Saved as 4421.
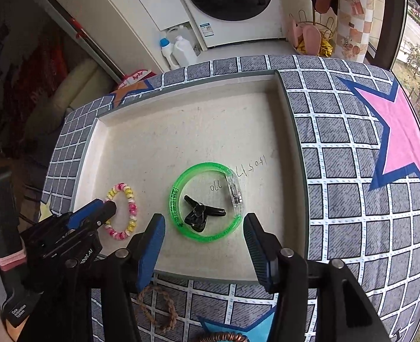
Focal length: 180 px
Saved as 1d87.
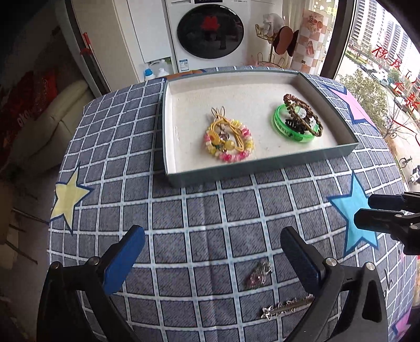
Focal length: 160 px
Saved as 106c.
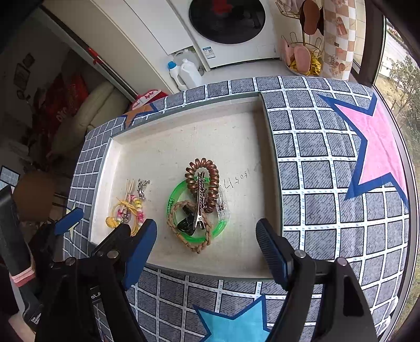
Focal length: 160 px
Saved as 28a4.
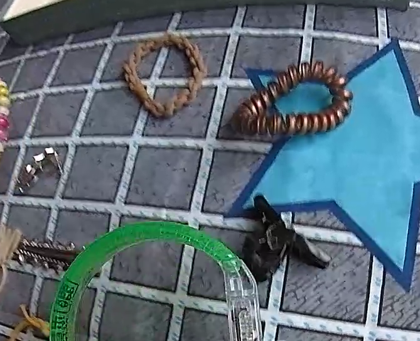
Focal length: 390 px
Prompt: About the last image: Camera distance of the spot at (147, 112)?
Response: Close to 23 centimetres.

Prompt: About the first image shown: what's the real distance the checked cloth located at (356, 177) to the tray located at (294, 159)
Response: I get 8 centimetres.

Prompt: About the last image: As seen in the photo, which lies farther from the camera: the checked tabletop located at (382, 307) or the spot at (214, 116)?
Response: The spot at (214, 116), I'd say.

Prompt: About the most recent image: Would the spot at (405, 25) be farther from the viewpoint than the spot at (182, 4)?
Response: no

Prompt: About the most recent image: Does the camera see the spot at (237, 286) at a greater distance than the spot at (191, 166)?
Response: no

